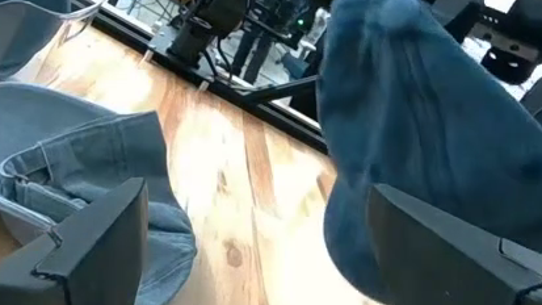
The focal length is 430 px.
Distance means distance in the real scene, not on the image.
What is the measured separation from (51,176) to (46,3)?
0.220m

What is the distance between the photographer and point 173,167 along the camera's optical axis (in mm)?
472

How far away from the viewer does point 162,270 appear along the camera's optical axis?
304 mm

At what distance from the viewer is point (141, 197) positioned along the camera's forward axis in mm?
93

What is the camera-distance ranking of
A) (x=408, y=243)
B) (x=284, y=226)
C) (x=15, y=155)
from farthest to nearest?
(x=284, y=226) → (x=15, y=155) → (x=408, y=243)

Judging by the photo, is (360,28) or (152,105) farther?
(152,105)

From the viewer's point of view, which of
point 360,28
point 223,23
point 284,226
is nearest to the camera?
point 360,28

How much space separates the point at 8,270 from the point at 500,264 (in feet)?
0.246

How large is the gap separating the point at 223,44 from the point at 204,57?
0.047 m

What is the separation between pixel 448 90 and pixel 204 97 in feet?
1.935

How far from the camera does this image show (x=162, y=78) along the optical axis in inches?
26.44

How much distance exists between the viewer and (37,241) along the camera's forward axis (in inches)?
2.67

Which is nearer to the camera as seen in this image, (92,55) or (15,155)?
(15,155)

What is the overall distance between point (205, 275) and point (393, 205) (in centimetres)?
29.1

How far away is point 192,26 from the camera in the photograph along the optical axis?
714mm

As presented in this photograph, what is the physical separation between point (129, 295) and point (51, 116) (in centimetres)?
30.4

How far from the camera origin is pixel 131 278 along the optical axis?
8.9 centimetres

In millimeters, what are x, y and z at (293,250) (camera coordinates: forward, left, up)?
(477, -23, -107)

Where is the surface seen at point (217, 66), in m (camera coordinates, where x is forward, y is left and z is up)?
(0.777, 0.101, 0.160)

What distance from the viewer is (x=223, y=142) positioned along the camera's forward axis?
23.79 inches

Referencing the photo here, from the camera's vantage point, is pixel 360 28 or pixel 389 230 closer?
pixel 389 230

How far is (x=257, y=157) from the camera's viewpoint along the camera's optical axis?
63.3 cm

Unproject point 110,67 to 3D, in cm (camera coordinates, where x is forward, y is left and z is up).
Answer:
(59.5, 23.3, 12.3)
